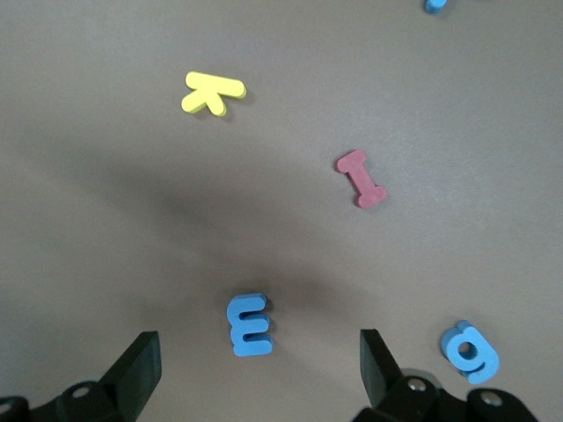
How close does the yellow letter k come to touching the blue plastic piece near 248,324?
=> 4.1 inches
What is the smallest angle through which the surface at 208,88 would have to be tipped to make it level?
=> 3 deg
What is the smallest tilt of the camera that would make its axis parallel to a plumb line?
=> 8 deg
